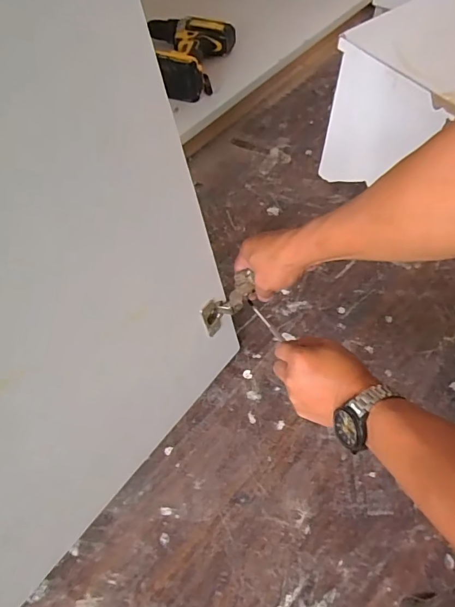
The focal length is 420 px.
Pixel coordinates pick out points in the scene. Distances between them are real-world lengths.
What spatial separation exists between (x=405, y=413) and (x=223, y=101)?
27.68 inches

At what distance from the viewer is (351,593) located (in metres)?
0.493

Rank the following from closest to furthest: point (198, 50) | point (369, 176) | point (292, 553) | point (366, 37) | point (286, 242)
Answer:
point (286, 242)
point (292, 553)
point (366, 37)
point (369, 176)
point (198, 50)

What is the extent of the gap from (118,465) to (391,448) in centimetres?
35.3

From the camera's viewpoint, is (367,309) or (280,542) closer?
(280,542)

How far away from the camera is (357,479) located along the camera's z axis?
552mm

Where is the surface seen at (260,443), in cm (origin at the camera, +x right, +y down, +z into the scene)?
(4.6, 19.4, 58.2)

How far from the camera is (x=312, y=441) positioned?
1.904 ft

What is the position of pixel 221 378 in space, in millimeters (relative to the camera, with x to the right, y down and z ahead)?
(-9, 113, 633)

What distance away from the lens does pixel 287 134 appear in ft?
2.963

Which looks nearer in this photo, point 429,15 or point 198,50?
point 429,15

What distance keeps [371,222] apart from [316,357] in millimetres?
152

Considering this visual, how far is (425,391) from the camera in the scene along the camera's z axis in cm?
60.8

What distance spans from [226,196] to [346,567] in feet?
2.072

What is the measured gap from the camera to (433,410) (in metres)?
0.593

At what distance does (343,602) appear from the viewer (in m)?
0.488

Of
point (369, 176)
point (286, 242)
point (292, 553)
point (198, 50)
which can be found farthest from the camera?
point (198, 50)

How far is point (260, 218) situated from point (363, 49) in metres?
0.305

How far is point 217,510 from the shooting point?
0.544 meters

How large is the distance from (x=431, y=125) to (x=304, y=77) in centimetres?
52.7

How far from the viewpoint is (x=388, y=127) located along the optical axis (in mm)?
637

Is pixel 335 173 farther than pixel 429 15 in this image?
Yes

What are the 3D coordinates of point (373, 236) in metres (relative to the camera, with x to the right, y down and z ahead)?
(0.127, -0.058, 0.365)
